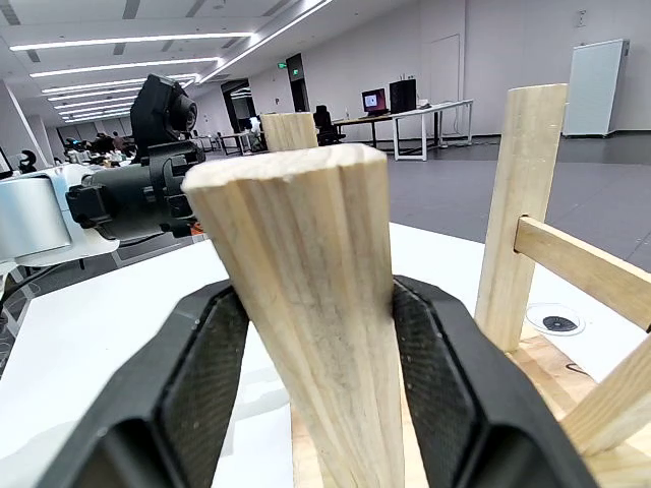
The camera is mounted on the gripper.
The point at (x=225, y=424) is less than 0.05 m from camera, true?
no

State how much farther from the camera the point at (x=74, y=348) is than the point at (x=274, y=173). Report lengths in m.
0.369

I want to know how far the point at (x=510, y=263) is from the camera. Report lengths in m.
0.222

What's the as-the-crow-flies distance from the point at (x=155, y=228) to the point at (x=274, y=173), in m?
0.201

